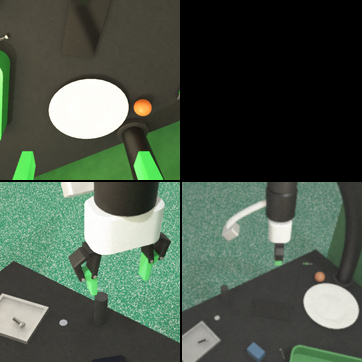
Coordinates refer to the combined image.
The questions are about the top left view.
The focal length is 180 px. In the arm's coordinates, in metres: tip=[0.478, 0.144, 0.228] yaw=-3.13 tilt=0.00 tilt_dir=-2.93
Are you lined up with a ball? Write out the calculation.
Ball: pixel (142, 107)
Going straight down, the gripper lands at: (75, 27)
Error right in the image ~ 0.168 m
Error up in the image ~ -0.185 m
Image right, in the arm's axes = (cos(yaw), sin(yaw)) = (cos(-3.13), sin(-3.13)) = (-1.000, -0.012)
Image up, in the arm's axes = (-sin(yaw), cos(yaw)) = (0.012, -1.000)
Move = error right * image right + error up * image up = 0.168 * (-1.000, -0.012) + (-0.185) * (0.012, -1.000) = (-0.170, 0.183) m
New position = tip + move = (0.478, 0.144) + (-0.170, 0.183) = (0.308, 0.327) m
Distance to move = sqrt((-0.170)**2 + 0.183**2) = 0.250 m
Lined up (within 0.02 m)? 0.250 >= 0.02, so no
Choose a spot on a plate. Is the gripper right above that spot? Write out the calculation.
Plate: pixel (88, 108)
Going straight down, the gripper lands at: (75, 27)
Error right in the image ~ 0.039 m
Error up in the image ~ -0.217 m
Image right, in the arm's axes = (cos(yaw), sin(yaw)) = (cos(-3.13), sin(-3.13)) = (-1.000, -0.012)
Image up, in the arm's axes = (-sin(yaw), cos(yaw)) = (0.012, -1.000)
Move = error right * image right + error up * image up = 0.039 * (-1.000, -0.012) + (-0.217) * (0.012, -1.000) = (-0.042, 0.217) m
New position = tip + move = (0.478, 0.144) + (-0.042, 0.217) = (0.436, 0.361) m
Distance to move = sqrt((-0.042)**2 + 0.217**2) = 0.221 m
Lined up (within 0.02 m)? 0.221 >= 0.02, so no
